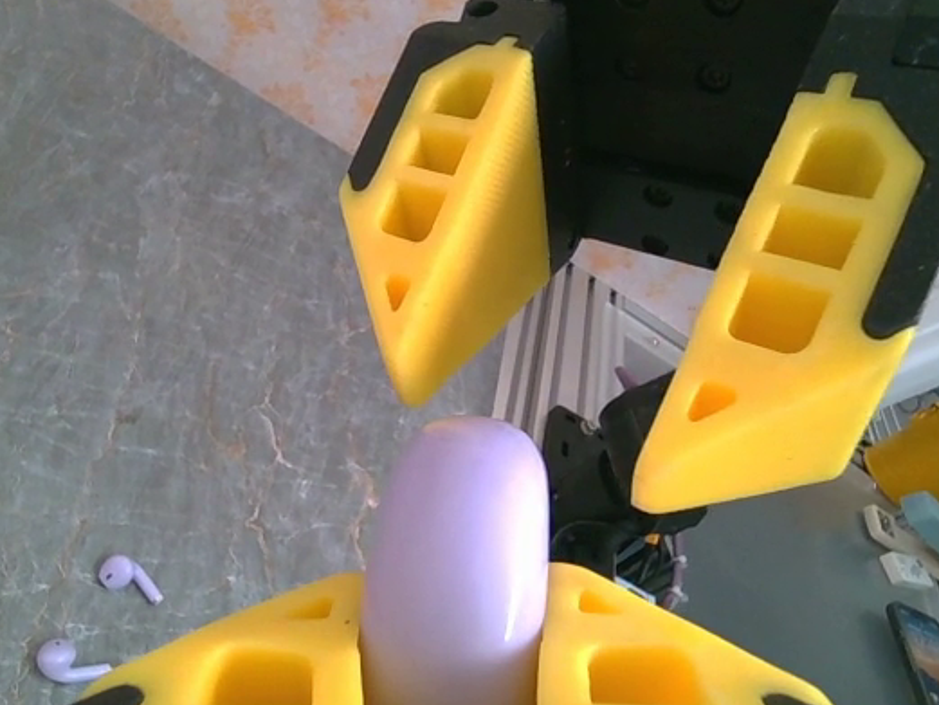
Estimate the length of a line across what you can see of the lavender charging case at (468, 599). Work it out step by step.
Real size ≈ 1.9 cm
Endpoints: (362, 594), (544, 604)
Apparent size = √((544 − 362)² + (604 − 594)²) = 182 px
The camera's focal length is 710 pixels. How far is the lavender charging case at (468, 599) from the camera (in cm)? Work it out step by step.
Depth = focal length × real size ÷ apparent size = 710 × 1.9 ÷ 182 = 7.4 cm
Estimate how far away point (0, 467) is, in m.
0.35
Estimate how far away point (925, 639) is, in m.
0.68
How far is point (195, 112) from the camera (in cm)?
58.8
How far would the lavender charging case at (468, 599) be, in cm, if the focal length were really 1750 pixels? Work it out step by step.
Depth = focal length × real size ÷ apparent size = 1750 × 1.9 ÷ 182 = 18.3 cm
